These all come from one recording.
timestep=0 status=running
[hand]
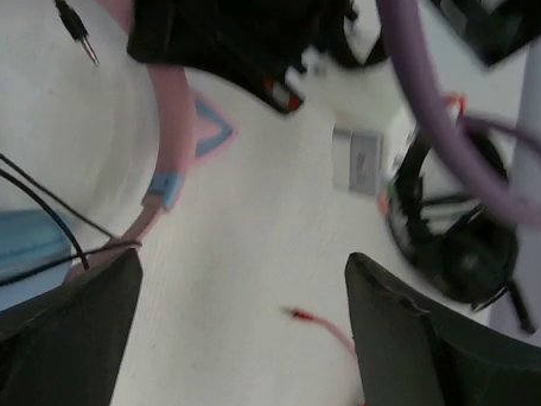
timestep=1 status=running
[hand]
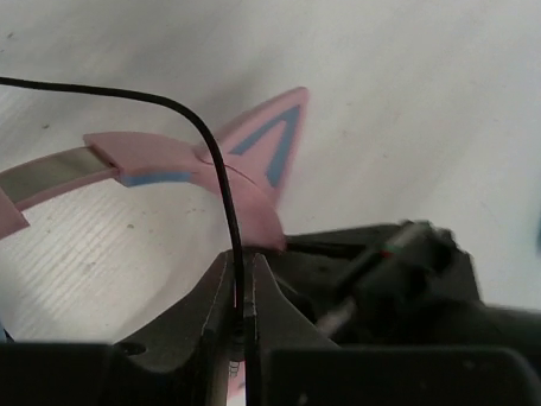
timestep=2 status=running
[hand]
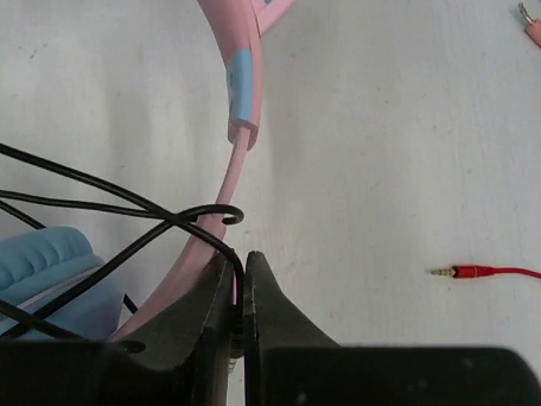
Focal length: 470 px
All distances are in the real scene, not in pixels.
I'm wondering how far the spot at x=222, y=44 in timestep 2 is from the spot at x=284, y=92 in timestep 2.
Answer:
Approx. 11.7 cm
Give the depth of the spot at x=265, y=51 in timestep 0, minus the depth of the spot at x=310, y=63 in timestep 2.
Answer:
-5.5 cm
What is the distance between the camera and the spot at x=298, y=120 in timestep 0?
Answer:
Approx. 41.6 cm
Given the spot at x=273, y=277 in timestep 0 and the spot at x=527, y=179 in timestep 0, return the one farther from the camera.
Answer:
The spot at x=527, y=179 in timestep 0
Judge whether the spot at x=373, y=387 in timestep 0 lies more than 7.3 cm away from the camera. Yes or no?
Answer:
Yes
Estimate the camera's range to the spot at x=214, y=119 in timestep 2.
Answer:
Approx. 24.7 cm
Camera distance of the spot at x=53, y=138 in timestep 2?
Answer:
Approx. 23.3 cm
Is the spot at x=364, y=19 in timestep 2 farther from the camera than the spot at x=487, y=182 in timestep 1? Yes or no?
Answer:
No
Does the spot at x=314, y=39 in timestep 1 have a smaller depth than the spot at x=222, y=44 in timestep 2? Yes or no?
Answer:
No
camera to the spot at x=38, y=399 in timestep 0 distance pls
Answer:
Approx. 7.9 cm
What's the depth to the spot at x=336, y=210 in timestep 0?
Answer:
Approx. 44.2 cm
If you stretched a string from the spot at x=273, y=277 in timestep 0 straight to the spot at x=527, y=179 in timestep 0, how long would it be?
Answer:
Approx. 42.1 cm
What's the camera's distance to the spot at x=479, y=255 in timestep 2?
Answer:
Approx. 26.1 cm
